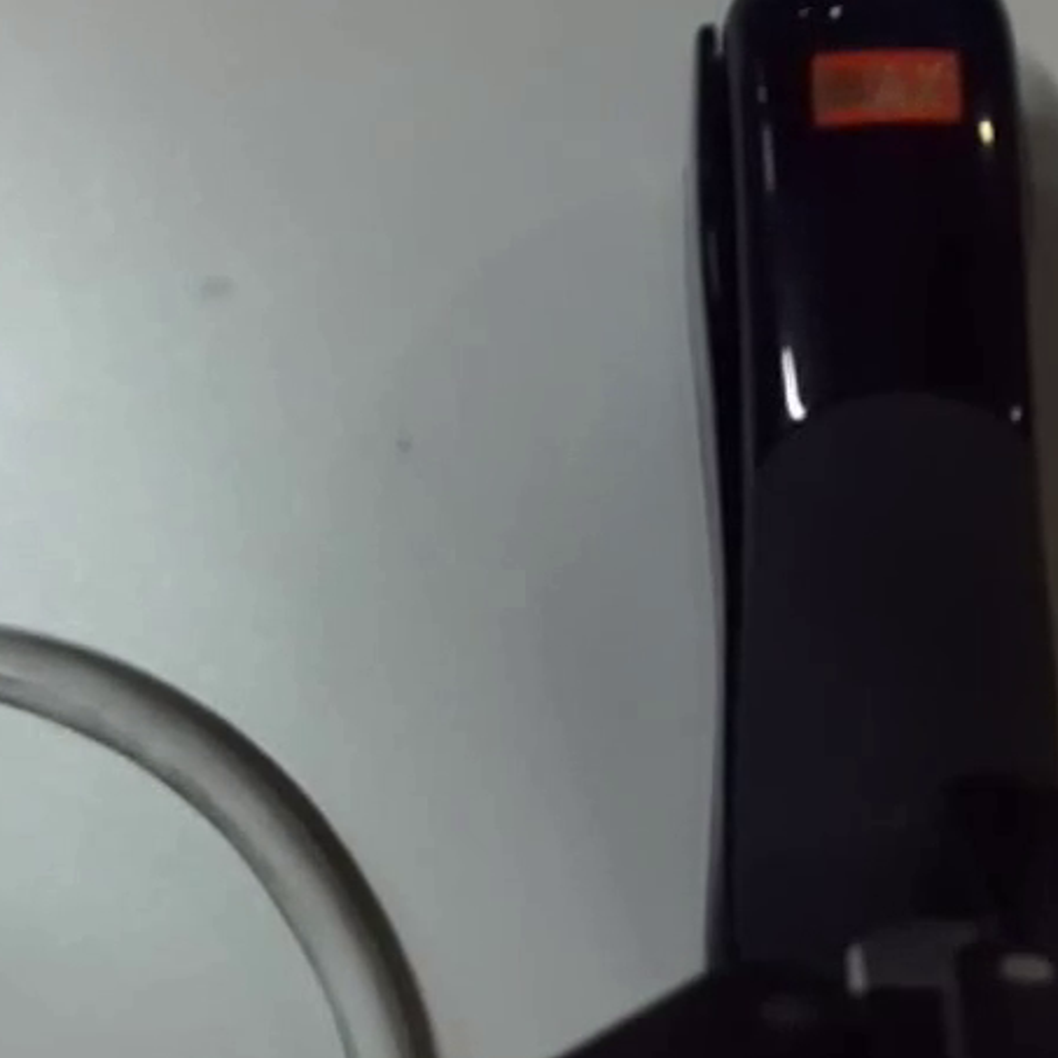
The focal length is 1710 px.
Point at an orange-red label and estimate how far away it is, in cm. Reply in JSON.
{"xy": [893, 85], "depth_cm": 17.9}
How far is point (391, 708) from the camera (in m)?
0.219
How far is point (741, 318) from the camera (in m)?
0.184
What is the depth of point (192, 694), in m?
0.218
